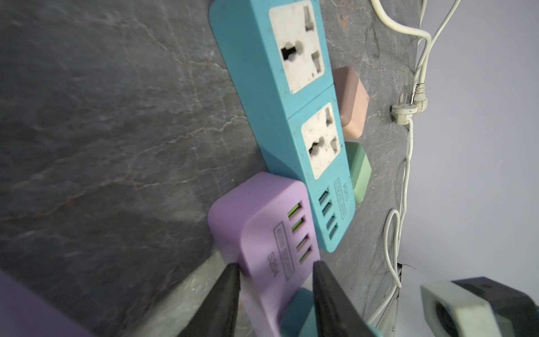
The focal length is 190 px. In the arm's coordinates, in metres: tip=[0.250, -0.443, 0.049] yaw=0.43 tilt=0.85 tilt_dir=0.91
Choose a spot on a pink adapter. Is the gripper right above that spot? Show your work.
Pink adapter: at (261, 223)
Spot straight below the gripper: (270, 274)
Error right in the picture: about -0.006 m
Error up in the picture: about 0.026 m
Picture right, in the arm's axes = (cos(yaw), sin(yaw)) = (cos(0.43), sin(0.43)) = (0.909, 0.417)
Picture up, in the arm's axes = (-sin(yaw), cos(yaw)) = (-0.417, 0.909)
Move = error right * picture right + error up * picture up = -0.006 * (0.909, 0.417) + 0.026 * (-0.417, 0.909) = (-0.016, 0.021) m
Target = tip + move = (0.250, -0.443) + (-0.016, 0.021) = (0.234, -0.422) m
Distance to move = sqrt((-0.016)^2 + 0.021^2) = 0.026 m
Lined up (within 0.02 m)? 0.026 >= 0.02, so no
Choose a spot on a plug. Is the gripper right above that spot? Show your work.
Plug: at (352, 96)
Spot straight below the gripper: (270, 274)
Error right in the picture: about 0.087 m
Error up in the picture: about 0.094 m
Picture right, in the arm's axes = (cos(yaw), sin(yaw)) = (cos(0.43), sin(0.43)) = (0.909, 0.417)
Picture up, in the arm's axes = (-sin(yaw), cos(yaw)) = (-0.417, 0.909)
Move = error right * picture right + error up * picture up = 0.087 * (0.909, 0.417) + 0.094 * (-0.417, 0.909) = (0.040, 0.122) m
Target = tip + move = (0.250, -0.443) + (0.040, 0.122) = (0.290, -0.321) m
Distance to move = sqrt(0.040^2 + 0.122^2) = 0.128 m
Lined up (within 0.02 m)? 0.128 >= 0.02, so no
